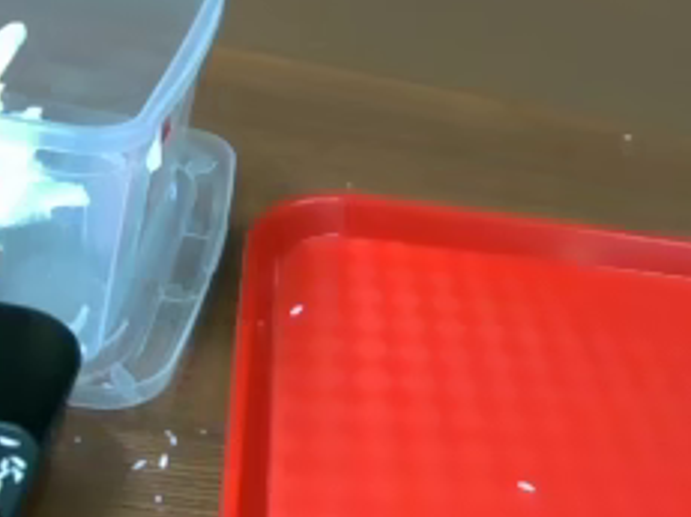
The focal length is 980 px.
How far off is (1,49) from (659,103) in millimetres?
401

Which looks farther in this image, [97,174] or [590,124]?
[590,124]

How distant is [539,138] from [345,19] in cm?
14.0

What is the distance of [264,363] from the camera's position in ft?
1.212

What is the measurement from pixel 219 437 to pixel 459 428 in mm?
85

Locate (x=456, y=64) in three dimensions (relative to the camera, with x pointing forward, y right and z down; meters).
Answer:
(0.608, 0.071, -0.124)

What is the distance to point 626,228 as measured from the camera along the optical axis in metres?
0.508

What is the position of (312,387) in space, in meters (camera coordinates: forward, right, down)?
(0.365, -0.011, 0.047)

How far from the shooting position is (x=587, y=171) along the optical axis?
21.95 inches

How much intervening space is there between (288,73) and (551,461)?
0.317 m

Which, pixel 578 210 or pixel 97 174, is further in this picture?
pixel 578 210

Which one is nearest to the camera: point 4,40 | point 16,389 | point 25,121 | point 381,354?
point 25,121

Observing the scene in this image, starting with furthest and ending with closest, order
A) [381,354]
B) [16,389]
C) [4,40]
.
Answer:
[4,40]
[381,354]
[16,389]

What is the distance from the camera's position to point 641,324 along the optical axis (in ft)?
1.421

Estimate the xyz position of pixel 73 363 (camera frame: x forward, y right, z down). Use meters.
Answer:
(0.310, -0.081, 0.031)

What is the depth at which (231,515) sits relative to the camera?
30.3 centimetres

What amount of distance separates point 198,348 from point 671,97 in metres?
0.390

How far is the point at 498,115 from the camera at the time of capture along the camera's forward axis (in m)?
0.596

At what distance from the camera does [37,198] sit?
300 millimetres

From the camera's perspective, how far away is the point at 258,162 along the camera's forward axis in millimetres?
492

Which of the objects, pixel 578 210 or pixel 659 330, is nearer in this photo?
pixel 659 330

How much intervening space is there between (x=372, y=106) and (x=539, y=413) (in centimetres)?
25.8

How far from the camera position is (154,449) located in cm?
33.2
